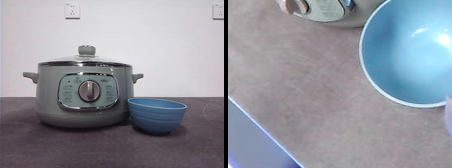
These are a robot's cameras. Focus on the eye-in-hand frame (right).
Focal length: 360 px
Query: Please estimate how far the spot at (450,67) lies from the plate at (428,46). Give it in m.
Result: About 0.033 metres
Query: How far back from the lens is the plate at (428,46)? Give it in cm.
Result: About 39.0 centimetres
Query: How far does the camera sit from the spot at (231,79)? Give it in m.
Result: About 0.475 metres
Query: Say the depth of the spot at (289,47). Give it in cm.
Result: About 46.1 centimetres
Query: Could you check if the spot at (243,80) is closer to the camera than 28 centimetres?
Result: No
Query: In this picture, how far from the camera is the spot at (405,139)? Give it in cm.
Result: About 37.4 centimetres
